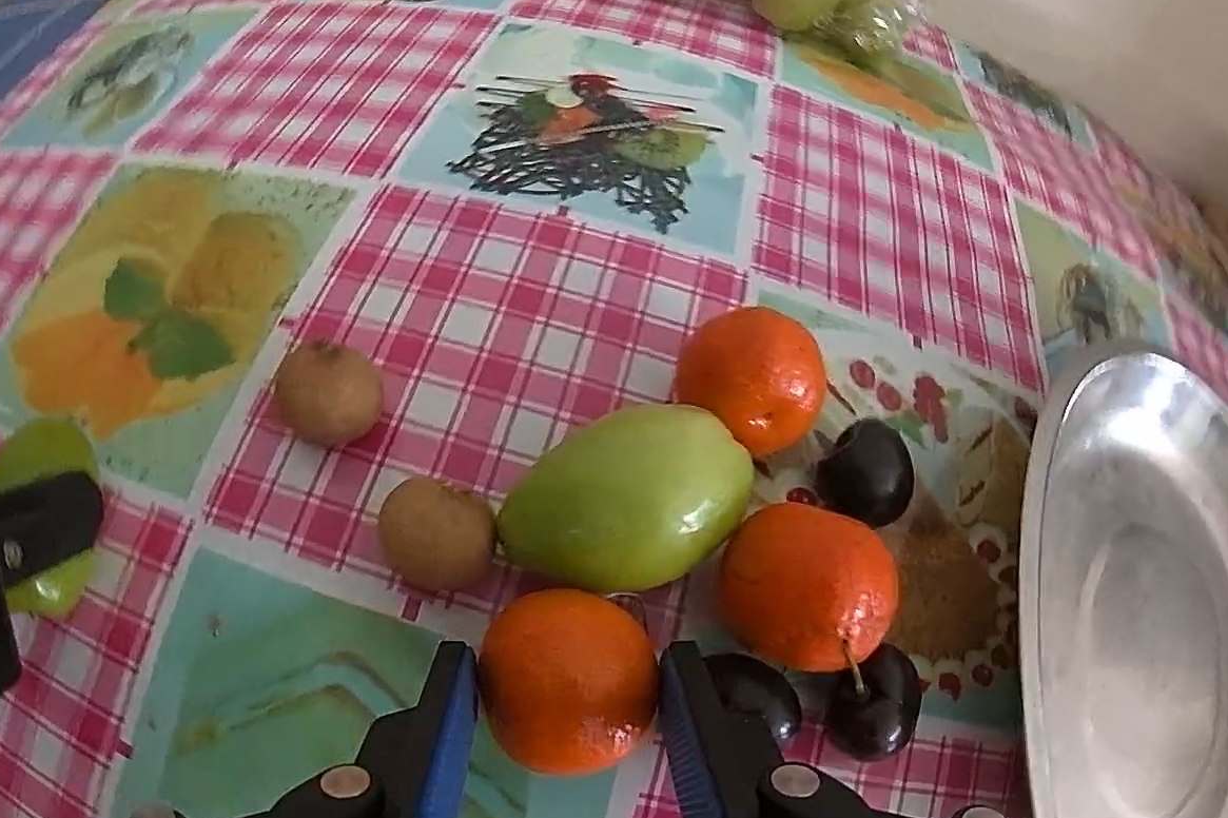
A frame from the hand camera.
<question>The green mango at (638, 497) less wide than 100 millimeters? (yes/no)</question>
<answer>Yes.</answer>
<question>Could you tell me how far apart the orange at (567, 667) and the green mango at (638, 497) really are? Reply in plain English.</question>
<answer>I'd say 35 millimeters.</answer>
